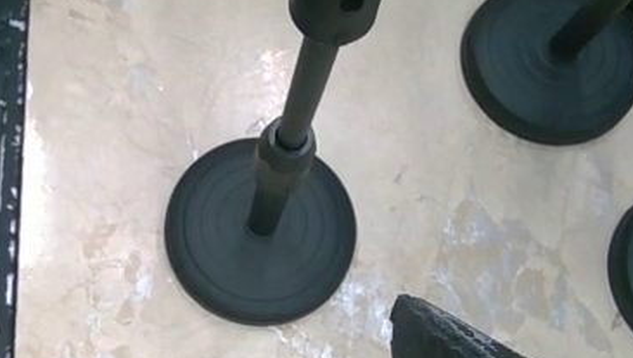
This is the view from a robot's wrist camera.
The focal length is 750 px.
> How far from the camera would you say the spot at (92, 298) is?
41.4 cm
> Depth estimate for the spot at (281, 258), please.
42.5 cm
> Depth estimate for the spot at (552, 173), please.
48.1 cm
